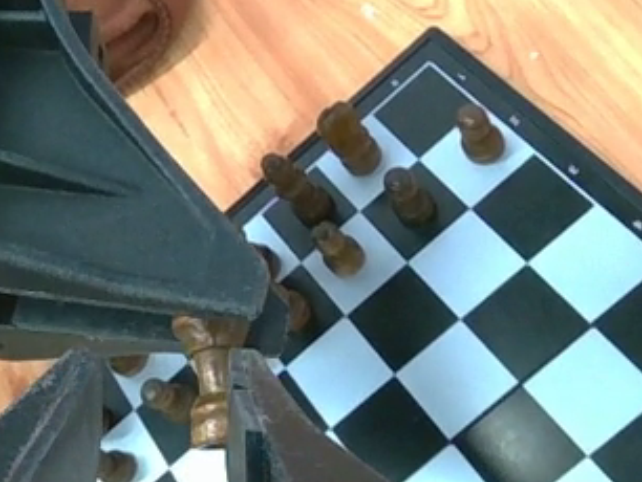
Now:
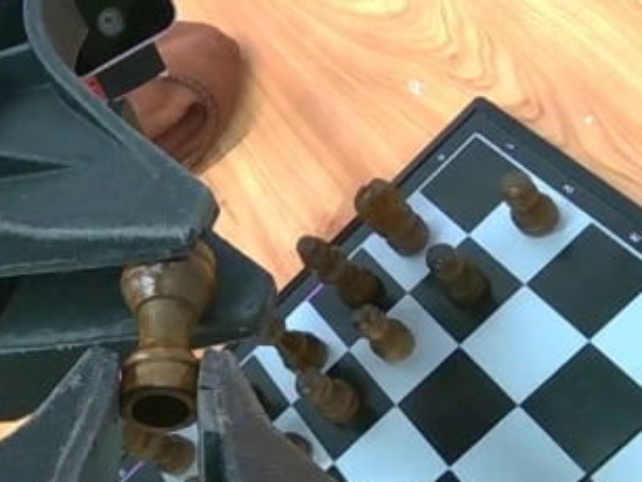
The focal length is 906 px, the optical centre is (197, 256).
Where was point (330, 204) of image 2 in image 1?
[281, 121]
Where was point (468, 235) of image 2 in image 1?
[419, 159]
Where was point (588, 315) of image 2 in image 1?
[527, 239]
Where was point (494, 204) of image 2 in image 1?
[444, 130]
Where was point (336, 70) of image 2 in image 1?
out of view
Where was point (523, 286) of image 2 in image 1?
[468, 210]
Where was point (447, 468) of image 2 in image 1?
[393, 375]
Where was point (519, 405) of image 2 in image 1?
[460, 319]
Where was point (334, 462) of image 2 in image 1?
[285, 367]
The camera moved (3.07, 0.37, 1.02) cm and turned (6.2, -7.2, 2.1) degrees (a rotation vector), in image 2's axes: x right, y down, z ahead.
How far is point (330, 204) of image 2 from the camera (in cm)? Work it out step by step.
Same point in image 1: (281, 121)
Lens distortion: small
With the camera's turn undone = (281, 121) rotated by (-6.2, 7.2, -2.1) degrees = (393, 213)
Disparity in x = 393 - 330 = 63 px
Pixels from centre = 393 - 197 = 196 px
Depth = (focal length · move right - pixels from centre · move ahead) / disparity = (906 · 3.07 - 196 · 1.02) / 63 = (2781.42 - 199.92) / 63 = 2581.5 / 63 = 41.0 cm
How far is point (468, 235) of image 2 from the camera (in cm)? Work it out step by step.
Same point in image 1: (419, 159)
Lens distortion: small
With the camera's turn undone = (419, 159) rotated by (-6.2, 7.2, -2.1) degrees = (540, 245)
Disparity in x = 540 - 468 = 72 px
Pixels from centre = 540 - 197 = 343 px
Depth = (focal length · move right - pixels from centre · move ahead) / disparity = (906 · 3.07 - 343 · 1.02) / 72 = (2781.42 - 349.86) / 72 = 2431.56 / 72 = 33.8 cm
